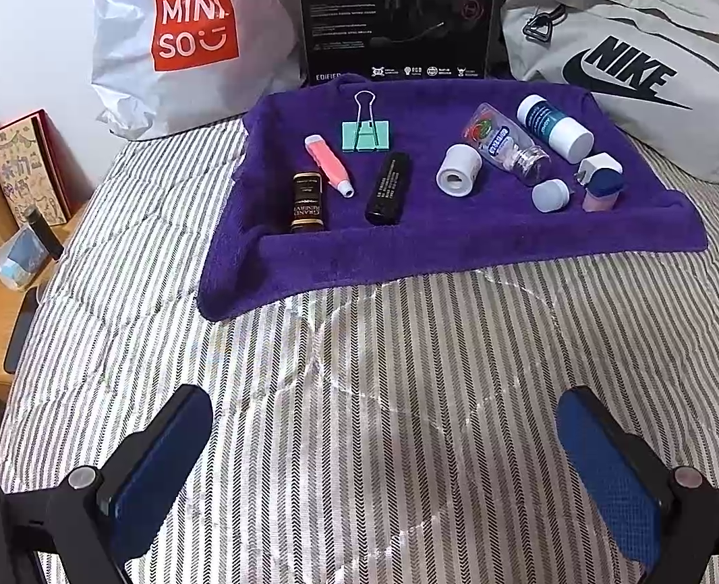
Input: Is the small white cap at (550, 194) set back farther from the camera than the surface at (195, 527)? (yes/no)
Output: Yes.
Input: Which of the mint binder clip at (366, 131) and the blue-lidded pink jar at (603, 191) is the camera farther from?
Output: The mint binder clip.
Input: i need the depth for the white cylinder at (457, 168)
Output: Roughly 29.0 centimetres.
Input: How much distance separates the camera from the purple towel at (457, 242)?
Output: Roughly 25.1 centimetres.
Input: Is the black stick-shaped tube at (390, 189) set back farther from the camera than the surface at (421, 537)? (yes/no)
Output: Yes.
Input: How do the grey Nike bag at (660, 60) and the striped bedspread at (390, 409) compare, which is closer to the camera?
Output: The striped bedspread.
